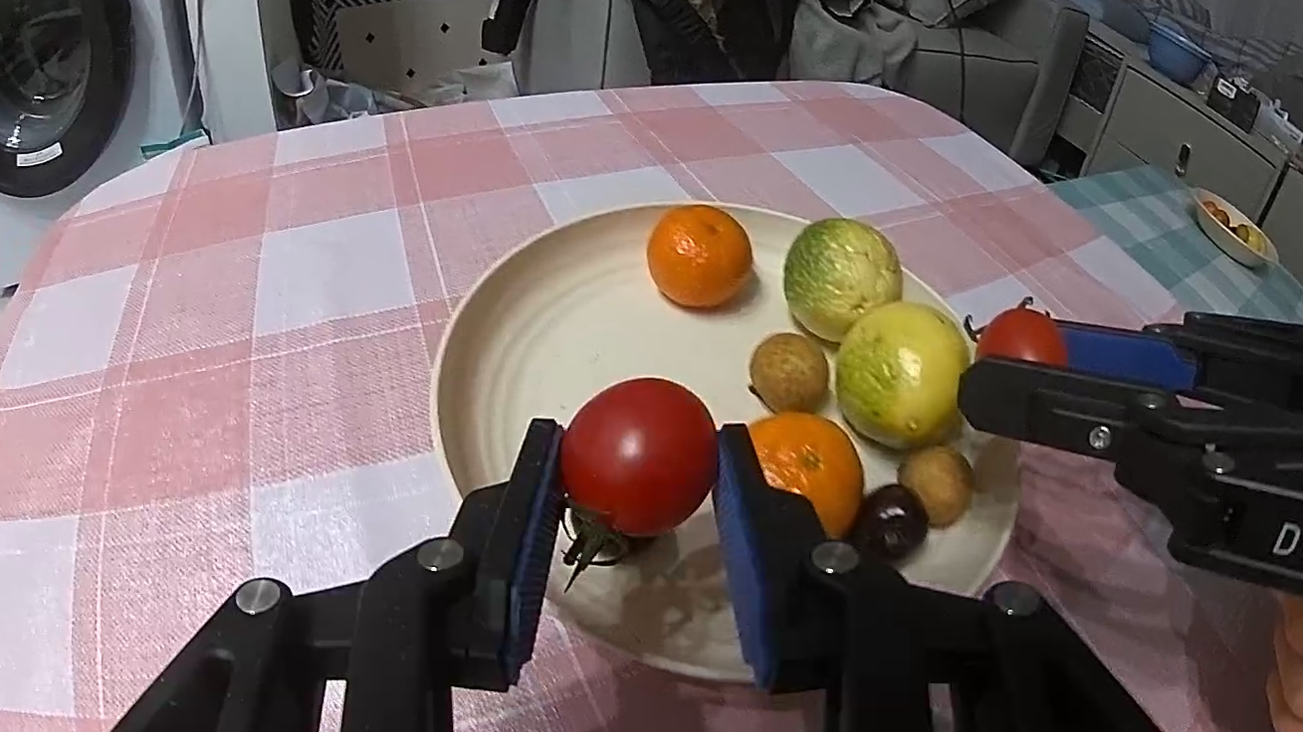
<question>If a second camera were placed far out along the first camera's view direction, facing back at it, which object would it see as closer, the round red tomato seen at 640,454 or the small tan round fruit seen at 789,372?
[a] the small tan round fruit [b] the round red tomato</question>
<answer>a</answer>
<question>Which half of the photo could you skip when looking for the part of the pink-and-white checked cloth seen at 197,400, left or right?
[a] right [b] left</question>
<answer>a</answer>
<question>Pulling the pink-and-white checked cloth seen at 197,400 toward the side edge of the photo it's closest to: left or right?
[a] left [b] right</question>
<answer>a</answer>
